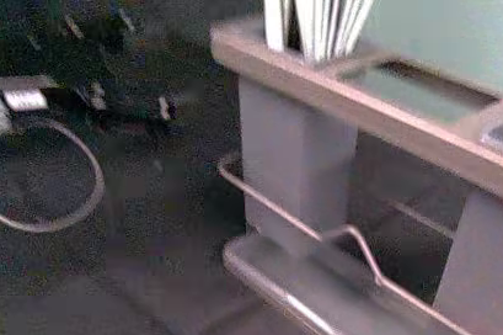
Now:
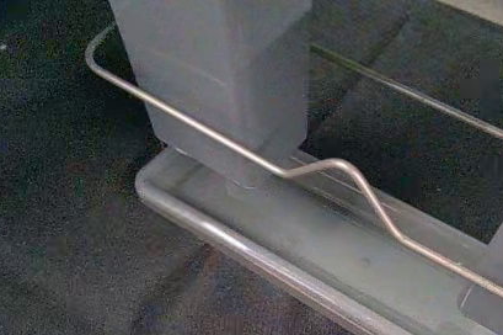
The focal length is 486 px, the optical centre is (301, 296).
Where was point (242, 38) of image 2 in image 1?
[310, 162]
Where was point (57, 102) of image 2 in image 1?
[184, 199]
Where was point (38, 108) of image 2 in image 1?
[172, 201]
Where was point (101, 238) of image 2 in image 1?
[192, 282]
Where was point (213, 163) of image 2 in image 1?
[279, 239]
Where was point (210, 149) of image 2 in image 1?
[280, 229]
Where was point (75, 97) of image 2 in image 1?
[197, 198]
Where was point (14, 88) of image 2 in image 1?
[159, 187]
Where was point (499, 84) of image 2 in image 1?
hidden
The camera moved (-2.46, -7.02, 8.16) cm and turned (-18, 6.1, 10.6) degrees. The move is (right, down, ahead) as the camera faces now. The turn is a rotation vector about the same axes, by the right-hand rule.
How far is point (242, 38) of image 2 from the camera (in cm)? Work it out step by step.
Same point in image 1: (310, 162)
Lens distortion: small
Without the rotation = (310, 162) rotated by (18, -6.1, -10.6) degrees = (211, -20)
Parallax in y = -20 - 38 = -58 px
Pixels from centre = -20 - 296 = -316 px
Depth = (focal length * move down - pixels from centre * move ahead) / parallax = (486 * (-7.02) - (-316) * 8.16) / (-58) = (-3411.72 - (-2578.56)) / (-58) = -833.16 / (-58) = 14.4 cm
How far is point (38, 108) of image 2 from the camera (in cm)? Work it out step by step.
Same point in image 1: (172, 201)
Lens distortion: small
Without the rotation = (172, 201) rotated by (18, -6.1, -10.6) degrees = (62, 56)
Parallax in y = 56 - 108 = -52 px
Pixels from centre = 56 - 296 = -240 px
Depth = (focal length * move down - pixels from centre * move ahead) / parallax = (486 * (-7.02) - (-240) * 8.16) / (-52) = (-3411.72 - (-1958.4)) / (-52) = -1453.32 / (-52) = 27.9 cm
